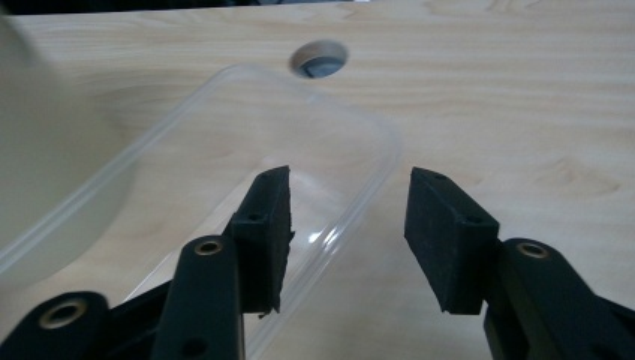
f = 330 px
Operator: Note to self: check how much farther the grommet located at (319, 59) is from the camera than the lid located at (300, 150).
Robot: 51 mm
Operator: Can you tell me whether the surface at (631, 200) or the surface at (454, 122) is closer to the camera?
Robot: the surface at (631, 200)
Operator: what's the gap in depth from the surface at (295, 323) to the surface at (219, 216)
Robot: 42 mm
Operator: Estimate the distance from the camera to the surface at (469, 164).
Robot: 194 mm
Operator: how far is it the surface at (219, 216) to the lid located at (300, 150)
Robot: 68 mm
Operator: What distance separates the surface at (68, 267) from the camera?
Robot: 206 mm
Operator: Give me the range from the camera to the surface at (616, 90).
Robot: 204 mm
